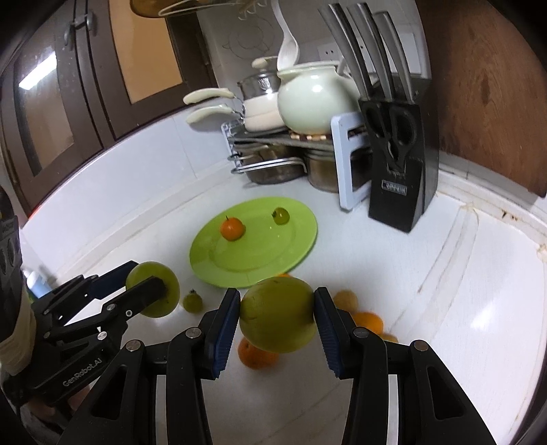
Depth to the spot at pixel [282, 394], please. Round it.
The spot at pixel [282, 394] sits about 17 centimeters away.

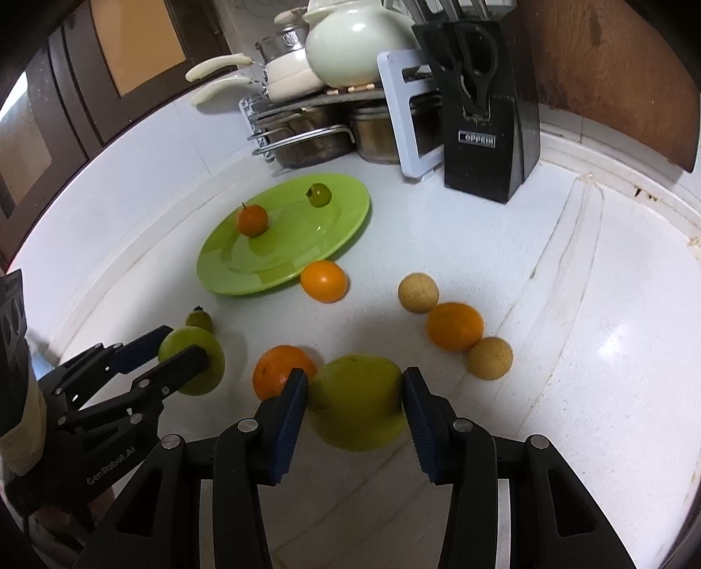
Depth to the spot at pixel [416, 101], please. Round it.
The spot at pixel [416, 101] sits about 28 centimeters away.

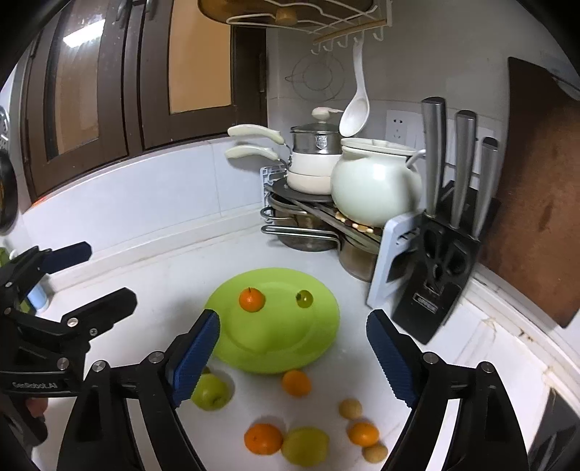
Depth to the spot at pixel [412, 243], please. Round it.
The spot at pixel [412, 243] sits about 33 centimeters away.

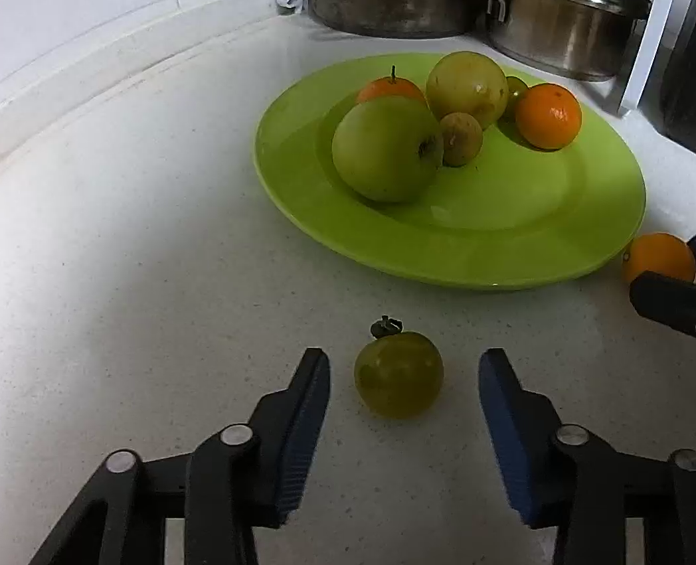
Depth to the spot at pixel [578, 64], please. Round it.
The spot at pixel [578, 64] sits about 29 centimeters away.

